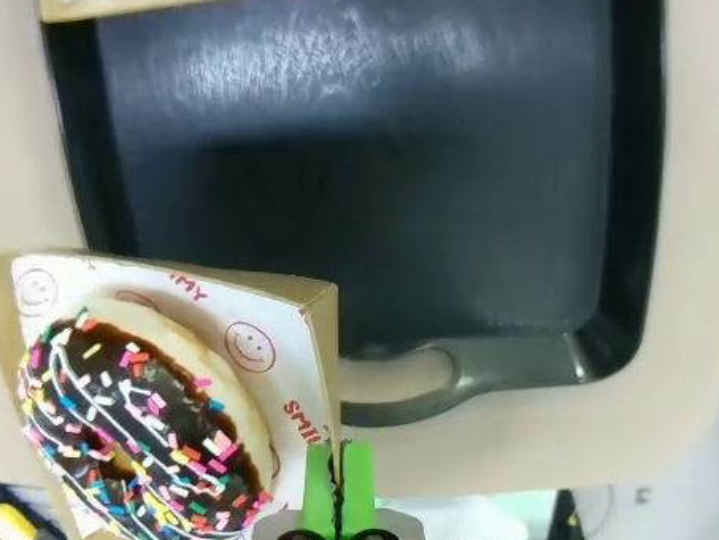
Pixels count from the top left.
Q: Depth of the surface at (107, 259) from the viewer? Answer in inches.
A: 5.8
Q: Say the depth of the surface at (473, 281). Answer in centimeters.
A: 29.7
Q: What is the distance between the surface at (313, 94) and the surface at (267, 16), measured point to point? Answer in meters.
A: 0.043
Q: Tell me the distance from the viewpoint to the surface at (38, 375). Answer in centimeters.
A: 14.8
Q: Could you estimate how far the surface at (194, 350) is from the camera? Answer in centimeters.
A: 14.0
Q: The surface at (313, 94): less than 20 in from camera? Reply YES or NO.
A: YES
